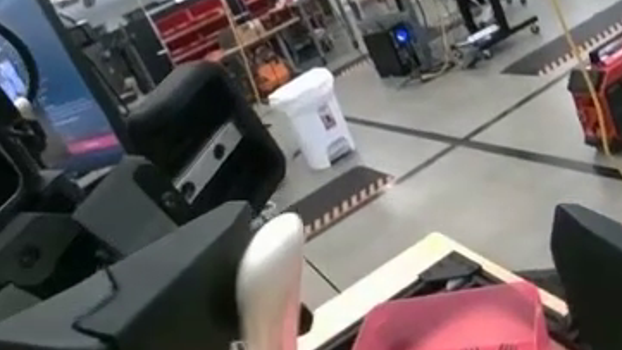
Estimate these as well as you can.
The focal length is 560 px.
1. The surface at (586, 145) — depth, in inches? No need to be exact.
102 in.
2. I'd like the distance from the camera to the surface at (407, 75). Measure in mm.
5130 mm.
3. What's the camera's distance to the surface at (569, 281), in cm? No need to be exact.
10 cm.
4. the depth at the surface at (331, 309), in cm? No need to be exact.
77 cm.
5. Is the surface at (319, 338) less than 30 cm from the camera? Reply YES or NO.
NO.
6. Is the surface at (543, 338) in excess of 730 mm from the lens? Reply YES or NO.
NO.
